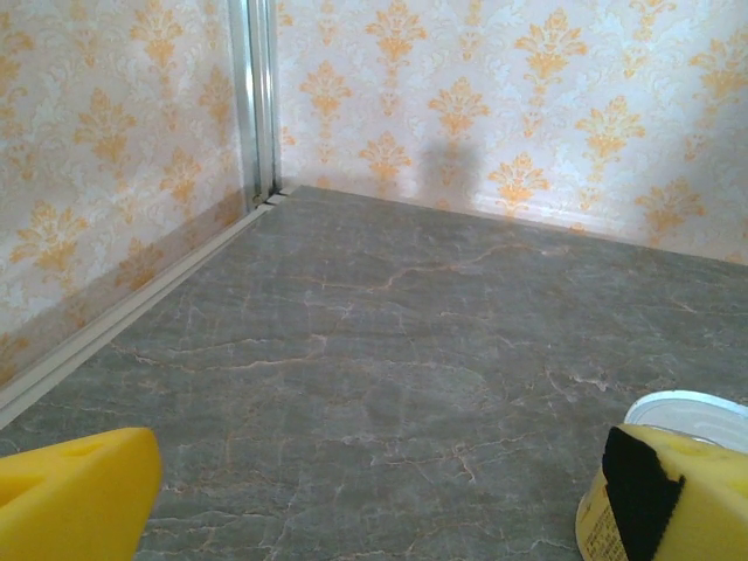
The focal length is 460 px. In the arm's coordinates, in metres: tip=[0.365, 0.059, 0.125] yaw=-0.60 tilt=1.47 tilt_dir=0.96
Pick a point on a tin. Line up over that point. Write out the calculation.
Tin: at (690, 411)
Going straight down, the gripper lands: below the picture
Error right in the picture ≈ 0.129 m
Error up in the picture ≈ 0.065 m
Picture right, in the arm's axes = (cos(yaw), sin(yaw)) = (cos(-0.60), sin(-0.60)) = (0.825, -0.565)
Picture up, in the arm's axes = (-sin(yaw), cos(yaw)) = (0.565, 0.825)
Move = error right × picture right + error up × picture up = 0.129 × (0.825, -0.565) + 0.065 × (0.565, 0.825) = (0.143, -0.019) m
New position = tip + move = (0.365, 0.059) + (0.143, -0.019) = (0.508, 0.040) m
Distance to move = √(0.143² + (-0.019)²) = 0.144 m
Lined up already (within 0.02 m)? 0.144 ≥ 0.02, so no
